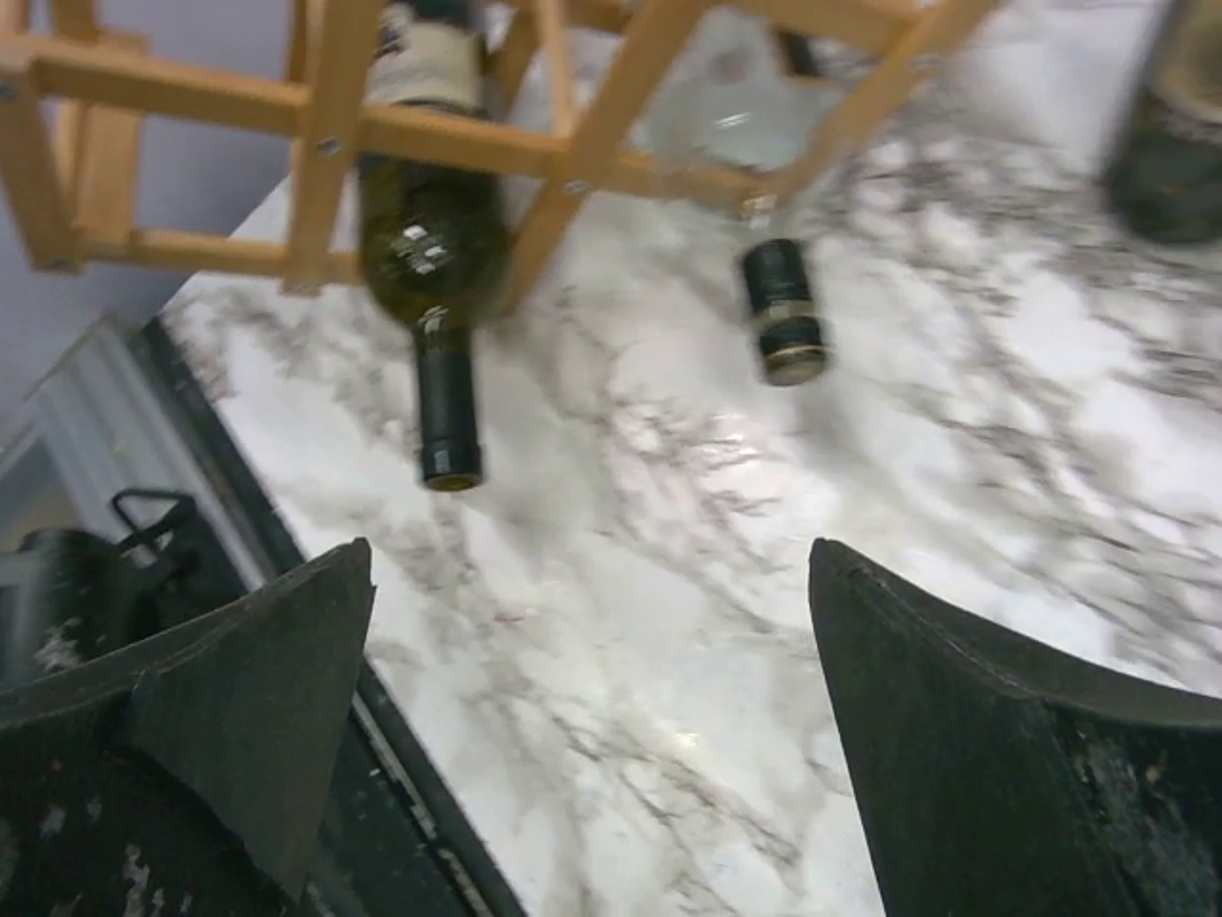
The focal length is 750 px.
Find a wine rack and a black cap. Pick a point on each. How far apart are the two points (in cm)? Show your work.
Wine rack: at (96, 144), depth ~ 34.2 cm
Black cap: at (451, 457), depth ~ 31.9 cm
Offset in the image plane ~ 22.4 cm
Depth offset = 34.2 - 31.9 = 2.3 cm
Distance = sqrt(offset in the image plane**2 + depth offset**2) = sqrt(22.4**2 + 2.3**2) = 22.5 cm
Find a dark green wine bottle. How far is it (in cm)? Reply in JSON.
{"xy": [1165, 170], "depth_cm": 28.7}
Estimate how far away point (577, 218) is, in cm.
43.7
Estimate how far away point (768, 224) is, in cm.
38.0
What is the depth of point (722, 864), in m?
0.32
